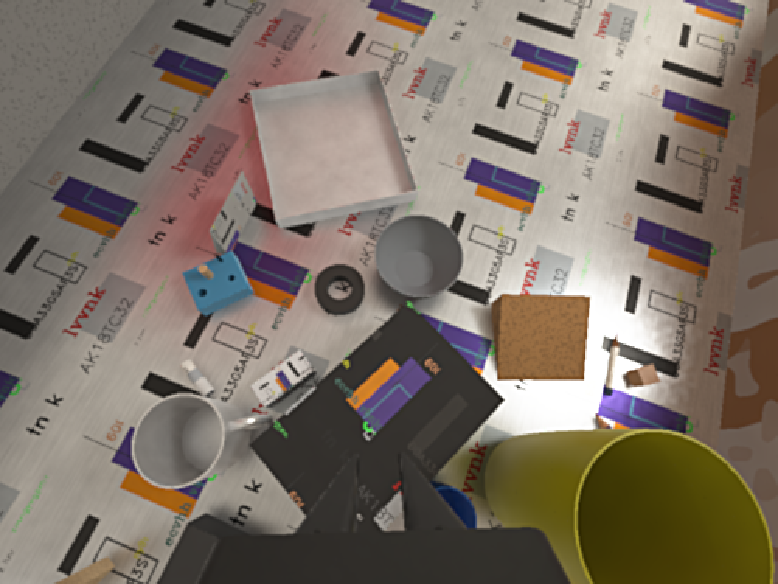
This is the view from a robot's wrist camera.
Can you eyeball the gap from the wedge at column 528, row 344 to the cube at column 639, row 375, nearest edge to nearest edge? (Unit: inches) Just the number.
2.2
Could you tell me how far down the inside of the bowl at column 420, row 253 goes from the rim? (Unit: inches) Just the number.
1.9
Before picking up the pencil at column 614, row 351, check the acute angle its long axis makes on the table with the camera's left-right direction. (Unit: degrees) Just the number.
72
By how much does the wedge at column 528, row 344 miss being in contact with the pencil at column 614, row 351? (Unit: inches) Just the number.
0.9
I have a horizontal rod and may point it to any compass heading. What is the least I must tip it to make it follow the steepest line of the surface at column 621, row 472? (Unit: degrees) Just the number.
87
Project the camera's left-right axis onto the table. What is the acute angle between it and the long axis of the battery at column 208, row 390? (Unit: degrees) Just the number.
47
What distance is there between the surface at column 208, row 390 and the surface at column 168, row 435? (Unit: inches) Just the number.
2.5
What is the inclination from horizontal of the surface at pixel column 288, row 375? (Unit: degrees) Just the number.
1
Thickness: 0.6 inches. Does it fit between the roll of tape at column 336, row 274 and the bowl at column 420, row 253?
yep
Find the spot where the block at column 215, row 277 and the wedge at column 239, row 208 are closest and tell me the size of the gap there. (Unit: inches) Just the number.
0.3
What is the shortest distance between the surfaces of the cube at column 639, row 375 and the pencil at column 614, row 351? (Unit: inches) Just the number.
0.6
